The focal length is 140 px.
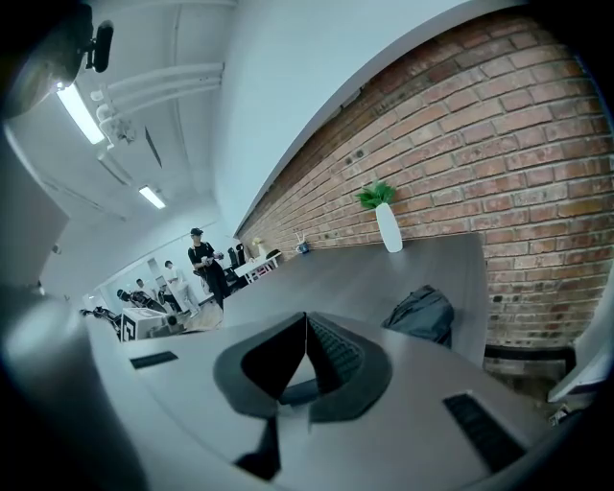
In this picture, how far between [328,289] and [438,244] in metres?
0.460

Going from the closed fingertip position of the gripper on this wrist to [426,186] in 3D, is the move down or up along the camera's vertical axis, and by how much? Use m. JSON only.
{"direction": "up", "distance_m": 0.262}

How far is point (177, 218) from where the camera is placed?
11.052 ft

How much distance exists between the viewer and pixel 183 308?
10.668 ft

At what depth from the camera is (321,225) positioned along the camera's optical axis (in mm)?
1030

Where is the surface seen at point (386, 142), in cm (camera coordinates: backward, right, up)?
(-48.2, 32.7, 40.4)

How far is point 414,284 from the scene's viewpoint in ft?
1.103

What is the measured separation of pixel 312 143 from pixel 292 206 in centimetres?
56.0

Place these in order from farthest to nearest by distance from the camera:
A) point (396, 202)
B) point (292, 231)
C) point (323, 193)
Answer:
point (292, 231) > point (323, 193) > point (396, 202)

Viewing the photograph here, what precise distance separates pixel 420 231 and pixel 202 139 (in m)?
3.327

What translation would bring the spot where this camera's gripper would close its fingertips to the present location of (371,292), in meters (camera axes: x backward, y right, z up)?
(-0.297, 0.205, -0.103)

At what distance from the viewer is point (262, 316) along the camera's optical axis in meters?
0.537

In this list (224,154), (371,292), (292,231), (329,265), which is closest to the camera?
(371,292)

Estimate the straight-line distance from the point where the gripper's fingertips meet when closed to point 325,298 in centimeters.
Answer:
41.0

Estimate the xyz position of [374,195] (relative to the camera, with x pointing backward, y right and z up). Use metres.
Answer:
(-0.526, 0.269, 0.180)

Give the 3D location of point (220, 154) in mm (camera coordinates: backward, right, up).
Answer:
(-1813, -1309, 1303)

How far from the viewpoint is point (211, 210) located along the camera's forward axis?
150.99 inches

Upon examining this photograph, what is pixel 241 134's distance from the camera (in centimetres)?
107.7

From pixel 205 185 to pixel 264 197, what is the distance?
10.914 ft

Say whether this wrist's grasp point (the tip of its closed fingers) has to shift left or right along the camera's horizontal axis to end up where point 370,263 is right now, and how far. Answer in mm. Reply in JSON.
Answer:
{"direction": "right", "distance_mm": 275}

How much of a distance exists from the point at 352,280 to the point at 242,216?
2.072 m

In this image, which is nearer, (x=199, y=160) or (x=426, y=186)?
(x=426, y=186)

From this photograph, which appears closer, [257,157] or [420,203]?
[420,203]

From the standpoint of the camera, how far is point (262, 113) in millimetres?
748

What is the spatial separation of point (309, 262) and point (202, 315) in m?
3.552

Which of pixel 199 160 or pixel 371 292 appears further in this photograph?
pixel 199 160

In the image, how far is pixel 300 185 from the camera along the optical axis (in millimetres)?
1014
